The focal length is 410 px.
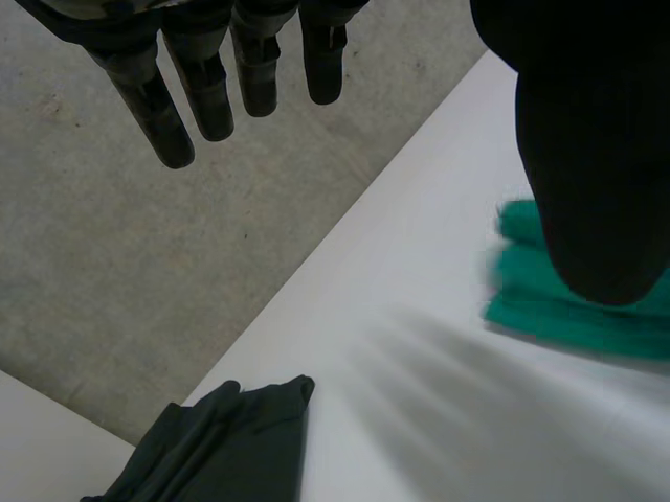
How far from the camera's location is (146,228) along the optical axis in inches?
23.86

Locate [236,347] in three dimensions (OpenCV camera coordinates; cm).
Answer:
(-15.7, 14.6, 64.3)

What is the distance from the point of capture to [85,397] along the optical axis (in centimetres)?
60.7

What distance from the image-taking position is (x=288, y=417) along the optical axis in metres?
0.347

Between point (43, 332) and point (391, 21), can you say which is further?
point (391, 21)

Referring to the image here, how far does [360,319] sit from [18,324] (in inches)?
19.52

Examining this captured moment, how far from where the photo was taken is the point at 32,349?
22.73 inches

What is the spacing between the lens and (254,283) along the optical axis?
671mm

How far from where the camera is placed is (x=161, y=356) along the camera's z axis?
2.088 ft

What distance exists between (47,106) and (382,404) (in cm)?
57.7

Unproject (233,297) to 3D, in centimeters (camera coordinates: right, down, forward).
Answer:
(-16.4, 6.9, 66.2)

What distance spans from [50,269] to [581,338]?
0.639 metres

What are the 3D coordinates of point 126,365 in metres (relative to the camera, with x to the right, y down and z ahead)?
(-0.319, 0.169, 0.621)

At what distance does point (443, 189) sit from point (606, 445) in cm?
33.1

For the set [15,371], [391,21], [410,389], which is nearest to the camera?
[410,389]

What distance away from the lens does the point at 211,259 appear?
0.644m

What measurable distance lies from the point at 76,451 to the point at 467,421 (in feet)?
1.792

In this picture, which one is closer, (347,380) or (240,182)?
(347,380)

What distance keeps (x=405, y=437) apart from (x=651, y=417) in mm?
134

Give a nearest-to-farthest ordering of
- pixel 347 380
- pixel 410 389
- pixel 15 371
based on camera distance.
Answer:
pixel 410 389, pixel 347 380, pixel 15 371

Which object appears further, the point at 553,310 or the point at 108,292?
the point at 108,292

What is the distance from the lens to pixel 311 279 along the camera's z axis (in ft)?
1.968

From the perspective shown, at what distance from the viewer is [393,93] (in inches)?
27.95
